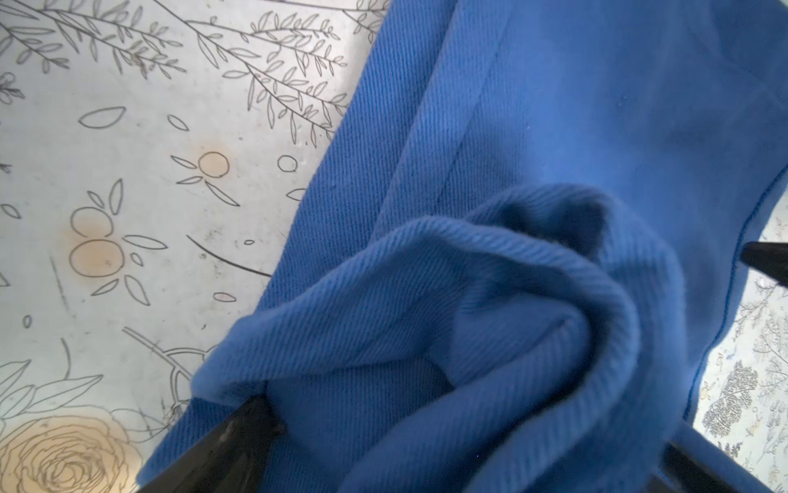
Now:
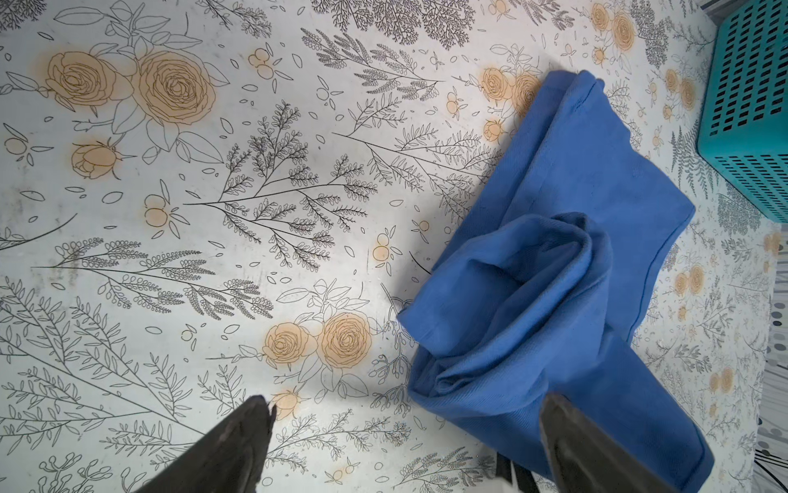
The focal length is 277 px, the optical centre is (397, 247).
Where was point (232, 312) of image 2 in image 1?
out of view
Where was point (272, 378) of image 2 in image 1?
out of view
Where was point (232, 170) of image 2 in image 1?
out of view
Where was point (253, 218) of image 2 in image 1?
out of view
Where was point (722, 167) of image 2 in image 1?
out of view
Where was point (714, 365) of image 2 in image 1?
out of view
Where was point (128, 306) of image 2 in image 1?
out of view
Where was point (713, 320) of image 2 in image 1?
out of view
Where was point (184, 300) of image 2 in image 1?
out of view
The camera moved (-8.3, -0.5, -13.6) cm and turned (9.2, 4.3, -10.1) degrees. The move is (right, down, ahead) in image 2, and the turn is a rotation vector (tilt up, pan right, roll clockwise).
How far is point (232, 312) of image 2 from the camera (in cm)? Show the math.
Same point in image 1: out of view, so can't triangulate
Estimated depth ≈ 17.5 cm
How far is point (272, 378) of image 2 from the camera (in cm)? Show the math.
Same point in image 1: out of view, so can't triangulate
Estimated depth ≈ 18.5 cm
